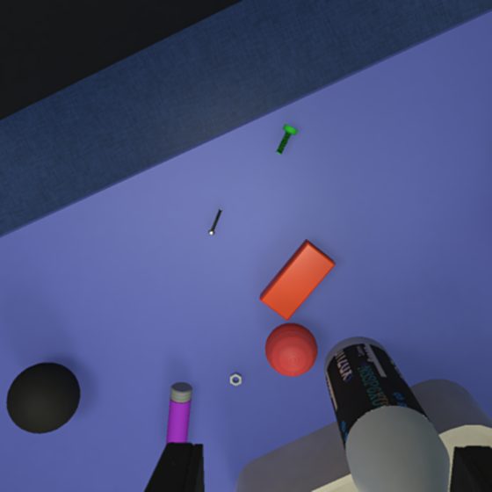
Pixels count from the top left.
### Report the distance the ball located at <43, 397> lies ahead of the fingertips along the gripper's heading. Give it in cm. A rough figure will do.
22

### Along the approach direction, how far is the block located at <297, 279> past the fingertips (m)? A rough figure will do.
0.25

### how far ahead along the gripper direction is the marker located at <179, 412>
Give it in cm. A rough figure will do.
25

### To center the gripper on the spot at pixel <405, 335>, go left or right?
right

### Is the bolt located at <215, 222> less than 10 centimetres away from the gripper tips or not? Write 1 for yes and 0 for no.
0

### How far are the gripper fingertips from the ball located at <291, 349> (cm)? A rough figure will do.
24

